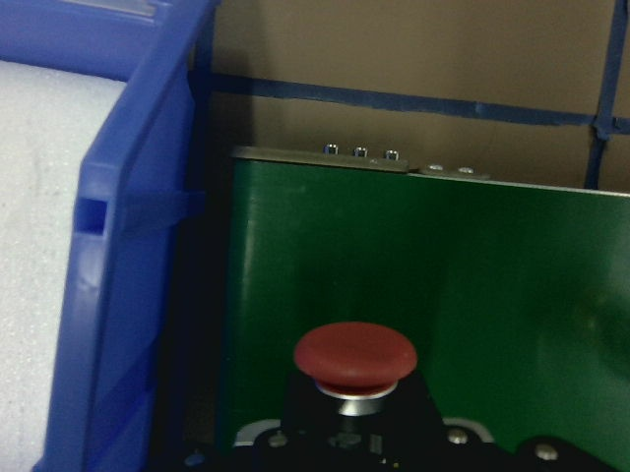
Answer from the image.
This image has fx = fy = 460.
Measured from the camera, pixel (568, 36) is 27.5 cm away.
Pixel (119, 62) and pixel (397, 368) differ in depth, and the closer of them is pixel (397, 368).
From pixel (568, 36) to pixel (119, 62) it is 25.6 cm.
Of pixel (283, 390) and pixel (544, 207), the camera is closer to pixel (283, 390).
